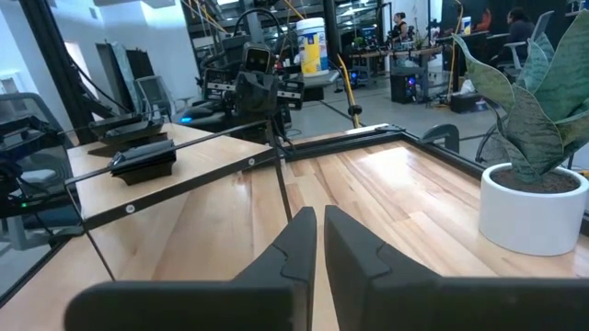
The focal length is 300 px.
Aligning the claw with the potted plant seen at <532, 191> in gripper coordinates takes 0.25 meters right and 0.08 meters down.
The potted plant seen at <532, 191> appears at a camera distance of 0.32 meters.
